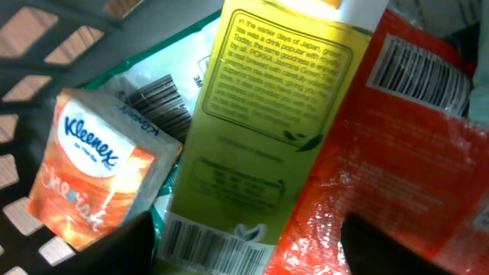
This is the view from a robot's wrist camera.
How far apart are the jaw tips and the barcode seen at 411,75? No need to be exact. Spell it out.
three inches

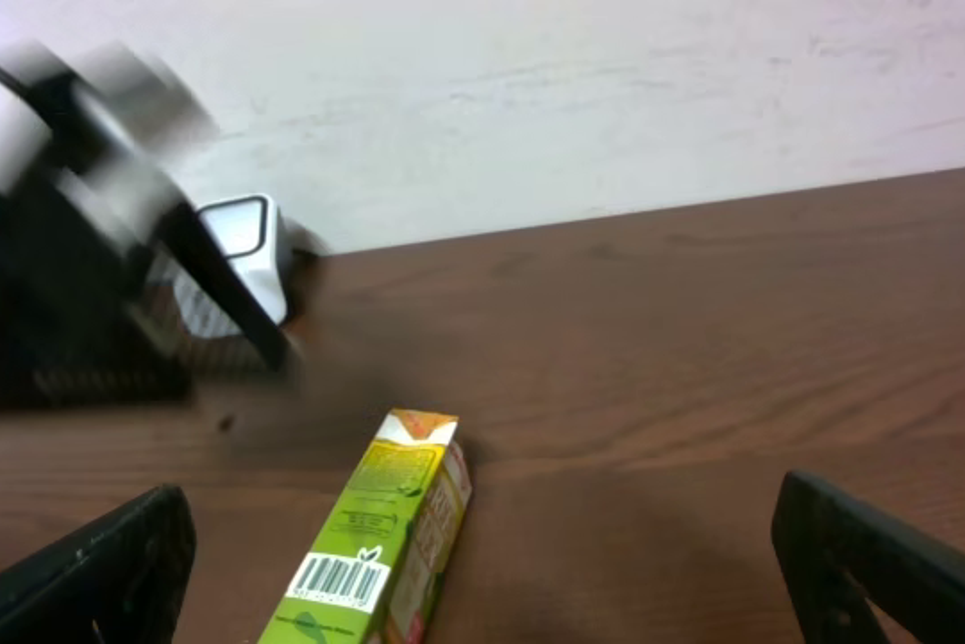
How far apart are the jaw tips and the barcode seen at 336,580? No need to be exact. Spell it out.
six inches

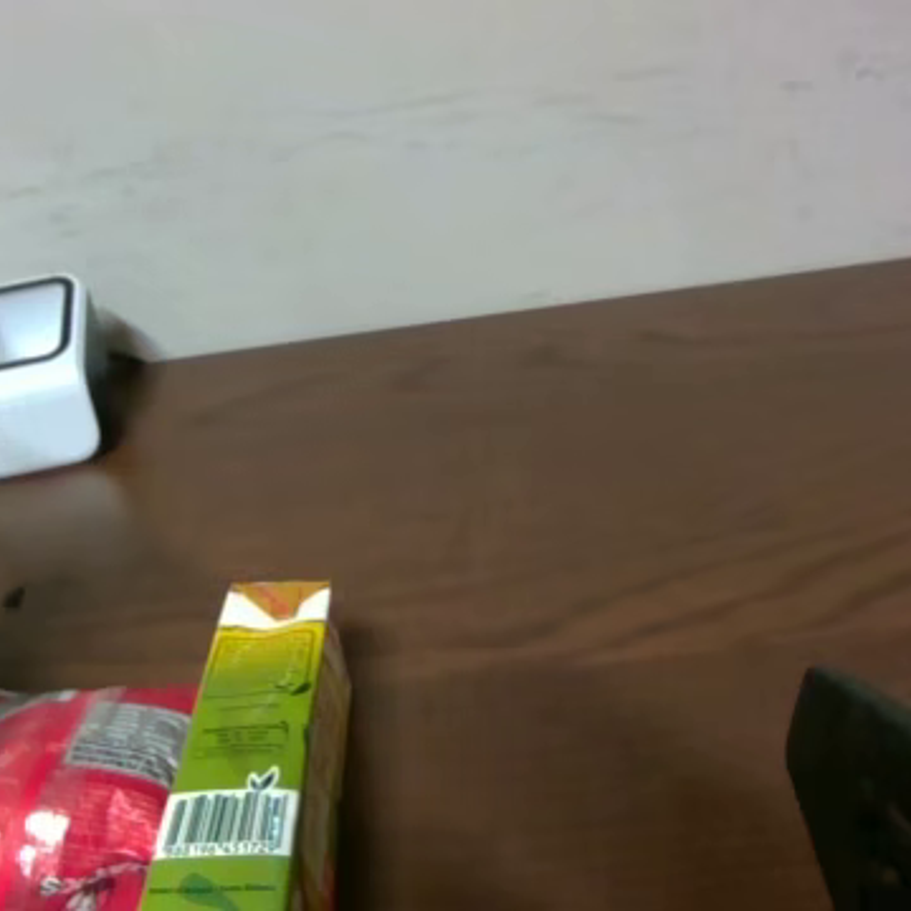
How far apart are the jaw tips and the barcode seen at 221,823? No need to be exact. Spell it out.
six inches

